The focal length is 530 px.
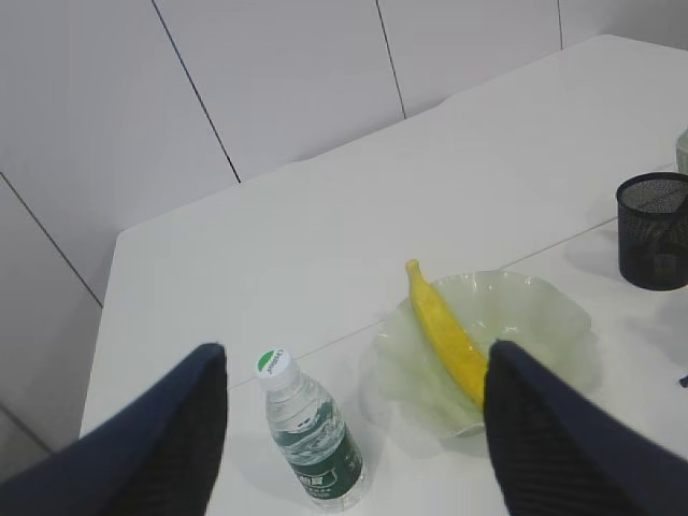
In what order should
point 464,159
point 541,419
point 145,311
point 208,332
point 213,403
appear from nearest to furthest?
1. point 541,419
2. point 213,403
3. point 208,332
4. point 145,311
5. point 464,159

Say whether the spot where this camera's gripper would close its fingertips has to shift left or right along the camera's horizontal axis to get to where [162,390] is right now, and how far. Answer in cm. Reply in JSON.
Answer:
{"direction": "left", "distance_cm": 3.5}

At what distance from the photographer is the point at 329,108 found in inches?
44.06

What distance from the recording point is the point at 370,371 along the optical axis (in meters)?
0.611

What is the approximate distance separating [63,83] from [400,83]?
649mm

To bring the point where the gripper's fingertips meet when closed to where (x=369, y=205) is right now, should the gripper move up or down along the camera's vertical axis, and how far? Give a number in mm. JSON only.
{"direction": "up", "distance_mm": 93}

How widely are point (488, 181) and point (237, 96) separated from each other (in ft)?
1.706

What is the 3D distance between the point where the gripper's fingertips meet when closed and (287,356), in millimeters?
302

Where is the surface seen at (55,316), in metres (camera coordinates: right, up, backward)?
(-0.646, -0.168, -1.191)

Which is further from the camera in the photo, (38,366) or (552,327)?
(38,366)

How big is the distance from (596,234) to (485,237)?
0.140m

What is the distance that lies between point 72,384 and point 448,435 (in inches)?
44.29

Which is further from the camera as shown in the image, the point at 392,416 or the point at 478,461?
the point at 392,416

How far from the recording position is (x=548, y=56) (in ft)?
3.928

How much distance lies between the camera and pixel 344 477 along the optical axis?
1.504ft

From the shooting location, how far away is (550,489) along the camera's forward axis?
0.084 m

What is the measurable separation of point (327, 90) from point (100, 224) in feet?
1.798

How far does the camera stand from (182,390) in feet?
0.312

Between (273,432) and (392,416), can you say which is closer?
(273,432)

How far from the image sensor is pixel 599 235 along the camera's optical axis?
0.681 metres

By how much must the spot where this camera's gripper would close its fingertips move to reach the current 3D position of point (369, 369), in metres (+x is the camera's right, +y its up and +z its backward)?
(0.026, -0.116, -0.492)

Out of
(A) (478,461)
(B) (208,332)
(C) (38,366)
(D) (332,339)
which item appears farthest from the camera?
(C) (38,366)

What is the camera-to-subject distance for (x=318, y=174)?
106.8 cm

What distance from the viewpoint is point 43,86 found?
3.106 ft

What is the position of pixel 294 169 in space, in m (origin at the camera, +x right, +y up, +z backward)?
(-0.109, 0.154, -1.124)

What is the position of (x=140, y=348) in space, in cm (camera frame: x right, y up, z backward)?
(-29.8, -15.6, -77.5)

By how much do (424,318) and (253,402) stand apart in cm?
22.5
